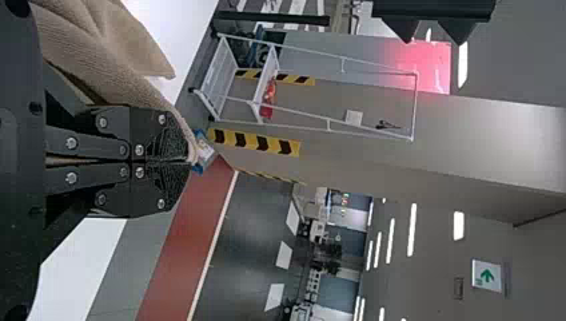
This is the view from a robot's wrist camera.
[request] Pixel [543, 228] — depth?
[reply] Approx. 217.6 centimetres.
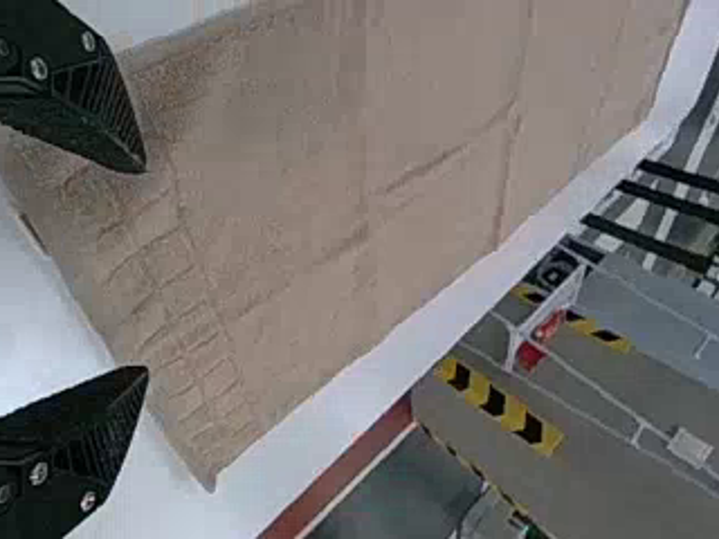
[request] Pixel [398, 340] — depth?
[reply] Approx. 54.6 centimetres.
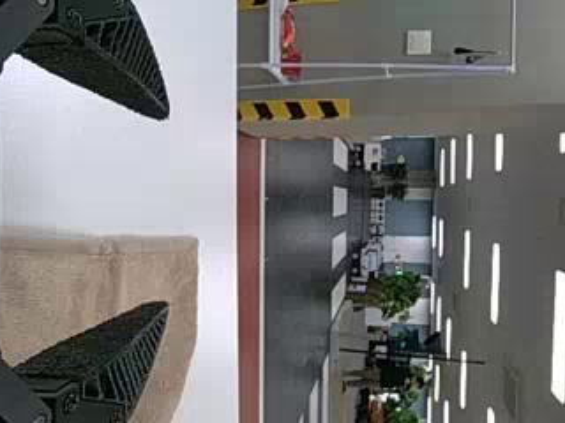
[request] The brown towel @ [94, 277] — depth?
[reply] Approx. 32.8 centimetres.
